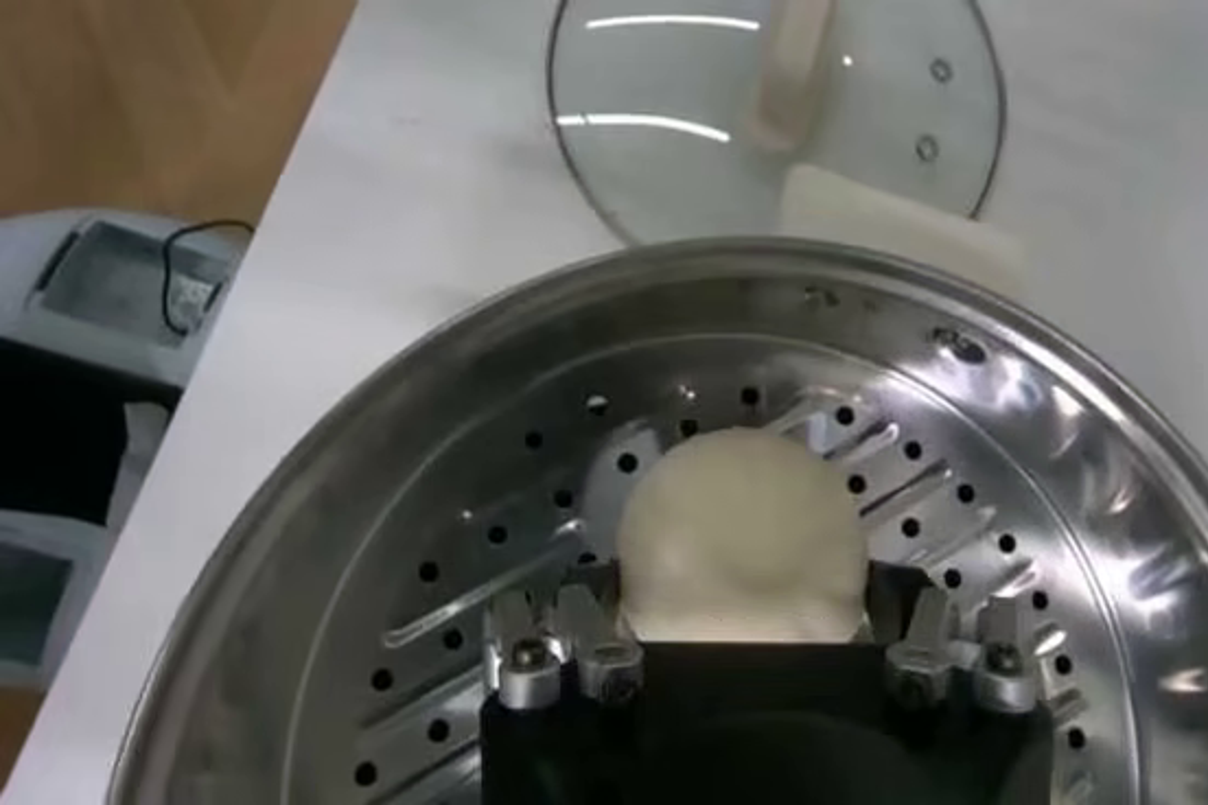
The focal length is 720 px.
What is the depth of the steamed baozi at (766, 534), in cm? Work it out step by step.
Real size ≈ 8.0 cm
Endpoints: (618, 534), (865, 534)
Apparent size = 865 - 618 = 247 px
Distance = focal length * real size / apparent size = 720 * 8.0 / 247 = 23.3 cm
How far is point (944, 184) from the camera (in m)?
0.441
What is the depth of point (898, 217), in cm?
22.3
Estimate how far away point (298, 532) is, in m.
0.185
